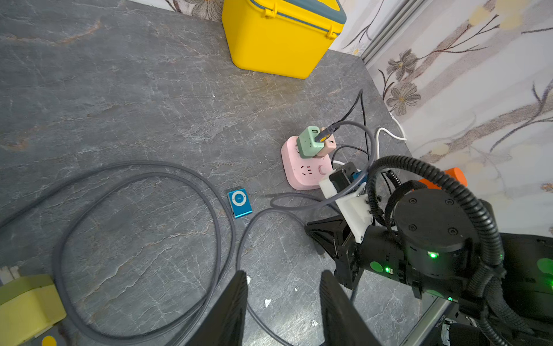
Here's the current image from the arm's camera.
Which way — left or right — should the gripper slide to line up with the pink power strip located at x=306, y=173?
right
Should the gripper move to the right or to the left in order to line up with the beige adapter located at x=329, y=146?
right
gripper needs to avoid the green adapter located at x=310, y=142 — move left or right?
left
